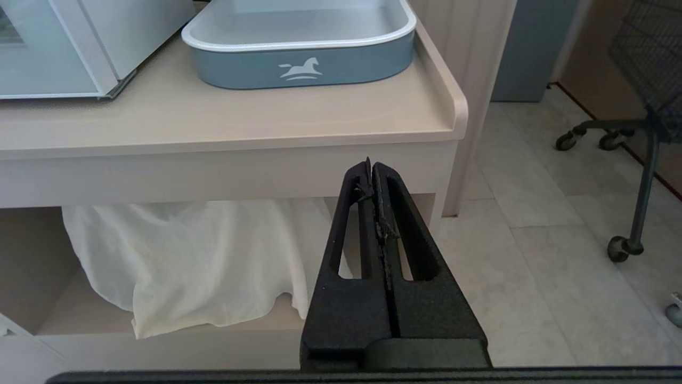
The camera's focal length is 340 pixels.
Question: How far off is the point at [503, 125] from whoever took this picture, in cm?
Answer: Depth: 183 centimetres.

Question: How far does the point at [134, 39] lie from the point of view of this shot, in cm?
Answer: The depth is 51 centimetres.

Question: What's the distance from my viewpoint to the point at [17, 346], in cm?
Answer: Approximately 78 centimetres.

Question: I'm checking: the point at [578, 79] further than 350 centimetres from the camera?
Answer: no

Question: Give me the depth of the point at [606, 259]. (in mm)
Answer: 1268 millimetres from the camera.

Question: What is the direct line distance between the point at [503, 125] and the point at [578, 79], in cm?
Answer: ~57 centimetres

